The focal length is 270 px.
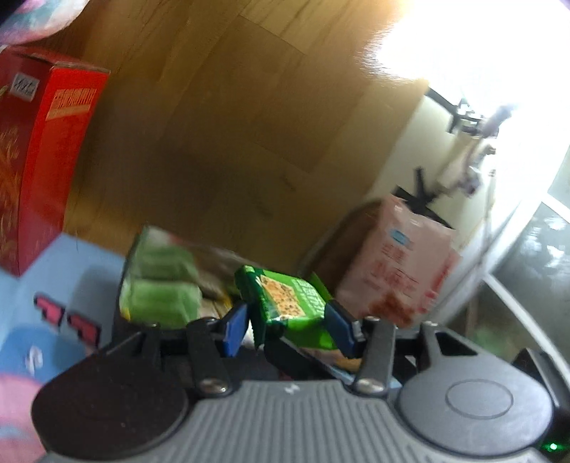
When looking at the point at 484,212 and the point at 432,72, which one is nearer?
the point at 432,72

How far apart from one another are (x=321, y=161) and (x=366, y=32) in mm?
179

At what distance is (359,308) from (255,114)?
304 mm

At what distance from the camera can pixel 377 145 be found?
313 mm

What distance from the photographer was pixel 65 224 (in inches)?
9.05

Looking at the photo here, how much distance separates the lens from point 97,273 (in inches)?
8.90

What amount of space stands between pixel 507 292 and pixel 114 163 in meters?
0.78

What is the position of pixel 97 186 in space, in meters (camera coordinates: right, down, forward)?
(-0.231, -0.071, 0.247)

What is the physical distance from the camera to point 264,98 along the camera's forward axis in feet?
0.82

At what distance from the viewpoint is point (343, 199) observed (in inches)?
13.78

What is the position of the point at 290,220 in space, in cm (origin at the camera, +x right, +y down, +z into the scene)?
(-0.3, -3.4, 35.8)

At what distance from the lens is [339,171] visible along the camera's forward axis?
32.1 cm

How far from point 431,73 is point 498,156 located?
296 millimetres

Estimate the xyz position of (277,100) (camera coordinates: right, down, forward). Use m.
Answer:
(-0.016, -0.156, 0.253)

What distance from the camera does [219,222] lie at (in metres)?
0.33

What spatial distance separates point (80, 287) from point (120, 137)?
164 millimetres

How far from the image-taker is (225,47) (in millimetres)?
208

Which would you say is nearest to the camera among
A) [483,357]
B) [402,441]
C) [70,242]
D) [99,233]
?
[402,441]

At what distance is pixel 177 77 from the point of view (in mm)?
213

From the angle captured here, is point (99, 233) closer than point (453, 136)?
Yes

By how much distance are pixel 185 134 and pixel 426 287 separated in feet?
1.36

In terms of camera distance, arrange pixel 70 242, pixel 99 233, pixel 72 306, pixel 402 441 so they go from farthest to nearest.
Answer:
1. pixel 99 233
2. pixel 70 242
3. pixel 72 306
4. pixel 402 441

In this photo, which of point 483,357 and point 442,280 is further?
point 442,280
